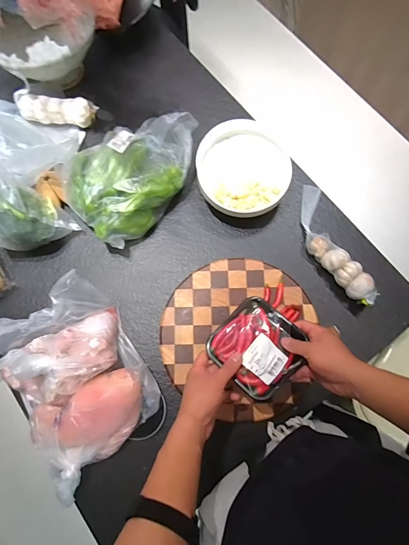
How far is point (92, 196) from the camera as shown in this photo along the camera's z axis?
679 mm

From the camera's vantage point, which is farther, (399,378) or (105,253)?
(105,253)

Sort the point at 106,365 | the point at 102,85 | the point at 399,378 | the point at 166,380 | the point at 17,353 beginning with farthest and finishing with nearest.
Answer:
the point at 102,85 > the point at 166,380 > the point at 106,365 > the point at 17,353 > the point at 399,378

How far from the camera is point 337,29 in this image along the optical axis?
1.732 meters

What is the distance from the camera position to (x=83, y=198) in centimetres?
68.6

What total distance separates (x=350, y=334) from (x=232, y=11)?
1.960m

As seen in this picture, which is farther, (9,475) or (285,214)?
(9,475)

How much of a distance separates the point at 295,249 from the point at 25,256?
0.612 m

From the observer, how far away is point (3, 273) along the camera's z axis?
0.718 m

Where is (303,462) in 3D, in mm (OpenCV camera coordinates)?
(130, 250, 427)

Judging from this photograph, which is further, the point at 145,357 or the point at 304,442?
the point at 145,357

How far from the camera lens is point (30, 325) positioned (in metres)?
0.627

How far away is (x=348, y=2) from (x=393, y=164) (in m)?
0.871

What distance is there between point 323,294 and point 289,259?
0.348ft

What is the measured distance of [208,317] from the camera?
67.3 centimetres

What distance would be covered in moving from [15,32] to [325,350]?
33.65 inches

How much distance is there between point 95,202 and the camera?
26.70 inches

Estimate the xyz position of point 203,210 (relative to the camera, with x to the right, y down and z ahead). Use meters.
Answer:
(-0.002, -0.144, 0.756)

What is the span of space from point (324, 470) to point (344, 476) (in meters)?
0.024

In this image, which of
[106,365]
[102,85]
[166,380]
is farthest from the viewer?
[102,85]

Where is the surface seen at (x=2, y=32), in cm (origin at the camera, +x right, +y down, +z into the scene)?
(-41.0, -48.8, 66.1)

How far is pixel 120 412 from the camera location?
1.934ft

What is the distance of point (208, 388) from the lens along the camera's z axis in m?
0.482
